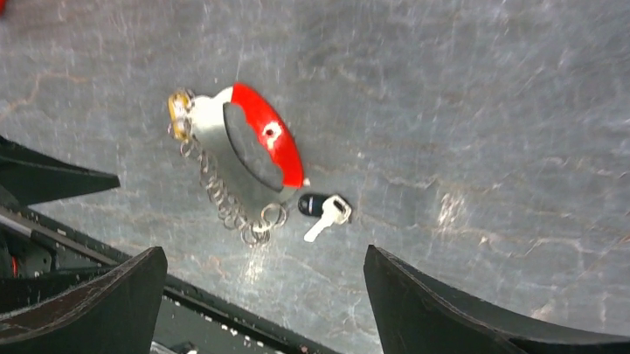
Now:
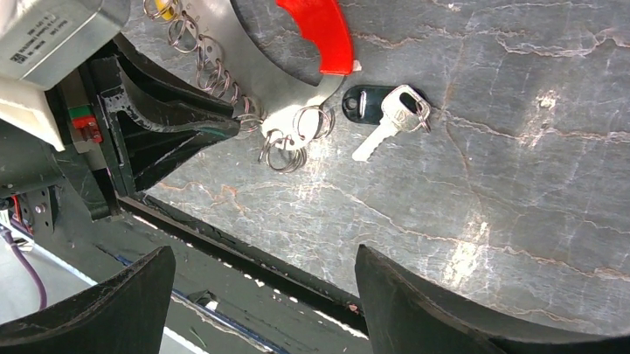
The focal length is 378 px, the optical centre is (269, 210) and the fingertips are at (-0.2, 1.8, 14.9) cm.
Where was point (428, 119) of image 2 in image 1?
[350, 216]
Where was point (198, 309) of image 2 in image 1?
out of view
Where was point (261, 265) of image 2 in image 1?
[234, 319]
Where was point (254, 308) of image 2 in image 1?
out of view
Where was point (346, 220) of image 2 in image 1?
[300, 281]
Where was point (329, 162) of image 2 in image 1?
[289, 241]
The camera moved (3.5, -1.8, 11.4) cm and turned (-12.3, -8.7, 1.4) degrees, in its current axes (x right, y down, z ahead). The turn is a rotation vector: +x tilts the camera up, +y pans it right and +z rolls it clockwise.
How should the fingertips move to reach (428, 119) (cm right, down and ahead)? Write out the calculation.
Same point in image 1: (350, 216)
Lens distortion: small, but there's too little parallax to triangulate reliably
Estimated depth ≈ 20.9 cm
Right of the camera = (x − centre x) × depth / focal length = (428 − 269) × 20.9 / 378 = 8.8 cm
Down from the camera = (y − centre y) × depth / focal length = (119 − 210) × 20.9 / 378 = -5.0 cm
Offset = (right, down, depth) − fingertips = (8.8, -5.0, 20.9) − (-0.2, 1.8, 14.9) = (9.0, -6.8, 6.0) cm
Between the fingers? no
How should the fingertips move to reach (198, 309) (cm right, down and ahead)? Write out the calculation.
Same point in image 1: out of view, so can't triangulate
Estimated depth ≈ 36.0 cm
Right of the camera = (x − centre x) × depth / focal length = (198 − 269) × 36.0 / 378 = -6.8 cm
Down from the camera = (y − centre y) × depth / focal length = (309 − 210) × 36.0 / 378 = 9.4 cm
Offset = (right, down, depth) − fingertips = (-6.8, 9.4, 36.0) − (-0.2, 1.8, 14.9) = (-6.6, 7.6, 21.1) cm
Between the fingers? no
